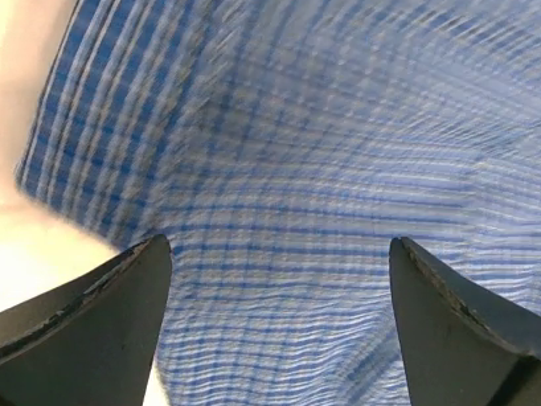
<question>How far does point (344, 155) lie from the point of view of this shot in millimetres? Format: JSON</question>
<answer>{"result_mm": 206}</answer>
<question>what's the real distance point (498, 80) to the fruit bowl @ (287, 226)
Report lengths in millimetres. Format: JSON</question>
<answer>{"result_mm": null}</answer>
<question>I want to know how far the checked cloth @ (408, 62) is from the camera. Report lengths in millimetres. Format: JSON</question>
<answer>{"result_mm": 195}</answer>
